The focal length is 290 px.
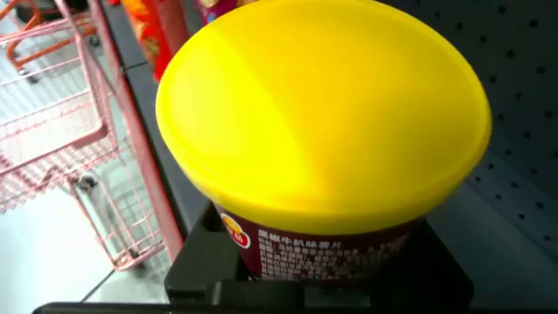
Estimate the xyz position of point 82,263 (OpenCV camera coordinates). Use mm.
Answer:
(-817, 432, 1181)

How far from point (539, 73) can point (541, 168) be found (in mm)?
82

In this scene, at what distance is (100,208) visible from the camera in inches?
51.28

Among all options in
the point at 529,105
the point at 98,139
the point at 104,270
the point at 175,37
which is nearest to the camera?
the point at 529,105

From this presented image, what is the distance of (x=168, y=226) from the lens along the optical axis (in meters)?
0.299

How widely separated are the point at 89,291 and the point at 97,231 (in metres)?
0.229

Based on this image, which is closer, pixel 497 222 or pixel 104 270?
pixel 497 222

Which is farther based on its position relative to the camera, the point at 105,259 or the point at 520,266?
the point at 105,259

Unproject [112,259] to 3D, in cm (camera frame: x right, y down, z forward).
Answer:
(-65.4, 39.2, 111.9)

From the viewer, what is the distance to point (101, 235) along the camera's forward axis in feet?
4.014

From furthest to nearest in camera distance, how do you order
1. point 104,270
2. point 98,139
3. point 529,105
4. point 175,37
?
point 104,270 → point 98,139 → point 175,37 → point 529,105

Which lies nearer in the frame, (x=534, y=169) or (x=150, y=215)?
(x=534, y=169)

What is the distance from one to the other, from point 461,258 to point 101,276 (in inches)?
50.96

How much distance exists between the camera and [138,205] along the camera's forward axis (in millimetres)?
1289

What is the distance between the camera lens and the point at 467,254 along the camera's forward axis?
10.68 inches

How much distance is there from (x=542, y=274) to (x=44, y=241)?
1.640 m

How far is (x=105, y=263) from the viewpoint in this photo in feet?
3.817

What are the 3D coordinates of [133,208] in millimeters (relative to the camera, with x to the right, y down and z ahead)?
(-655, 219, 1282)

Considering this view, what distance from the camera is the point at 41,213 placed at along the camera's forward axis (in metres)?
1.335

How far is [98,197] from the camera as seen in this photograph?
1331 mm

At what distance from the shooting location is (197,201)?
30.4 centimetres

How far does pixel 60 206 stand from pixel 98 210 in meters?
0.214

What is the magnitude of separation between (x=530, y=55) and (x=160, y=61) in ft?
1.264
